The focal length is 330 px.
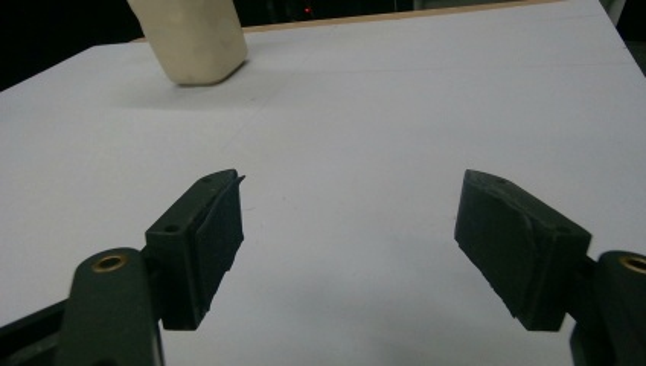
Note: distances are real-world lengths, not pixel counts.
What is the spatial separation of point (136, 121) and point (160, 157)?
0.315 feet

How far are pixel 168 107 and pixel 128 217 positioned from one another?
0.164 meters

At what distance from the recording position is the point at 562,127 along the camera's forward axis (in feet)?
0.665

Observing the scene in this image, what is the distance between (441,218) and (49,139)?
391 mm

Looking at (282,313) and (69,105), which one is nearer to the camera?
(282,313)

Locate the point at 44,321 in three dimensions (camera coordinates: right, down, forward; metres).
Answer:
(-0.052, 0.026, 0.062)

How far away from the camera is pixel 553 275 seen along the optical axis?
6.9 cm

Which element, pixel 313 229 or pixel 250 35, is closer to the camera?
pixel 313 229

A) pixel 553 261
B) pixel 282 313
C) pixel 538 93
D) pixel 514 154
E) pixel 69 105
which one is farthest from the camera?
pixel 69 105

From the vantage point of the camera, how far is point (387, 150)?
219 mm

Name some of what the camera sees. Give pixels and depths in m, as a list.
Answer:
- cup [191, 41]: 0.327 m

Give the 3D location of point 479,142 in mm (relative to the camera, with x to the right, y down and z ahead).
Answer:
(98, -25, 207)

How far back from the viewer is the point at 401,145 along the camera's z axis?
22.0 centimetres

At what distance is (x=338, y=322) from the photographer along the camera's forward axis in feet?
0.457

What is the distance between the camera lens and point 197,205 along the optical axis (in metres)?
0.080

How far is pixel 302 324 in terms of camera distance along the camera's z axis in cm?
14.2

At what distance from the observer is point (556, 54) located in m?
0.270

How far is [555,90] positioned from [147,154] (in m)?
0.319
